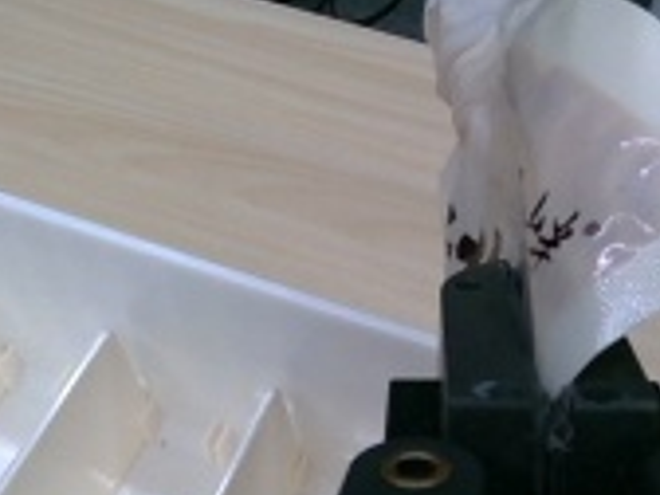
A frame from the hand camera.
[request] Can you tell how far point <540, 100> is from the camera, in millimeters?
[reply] 96 millimeters
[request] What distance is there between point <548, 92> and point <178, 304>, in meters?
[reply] 0.136 meters
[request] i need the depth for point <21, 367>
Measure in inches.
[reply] 10.6 inches
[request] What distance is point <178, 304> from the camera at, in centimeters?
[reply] 21.2 centimeters
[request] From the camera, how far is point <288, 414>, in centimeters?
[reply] 22.4 centimeters
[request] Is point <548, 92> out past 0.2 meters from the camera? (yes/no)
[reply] No
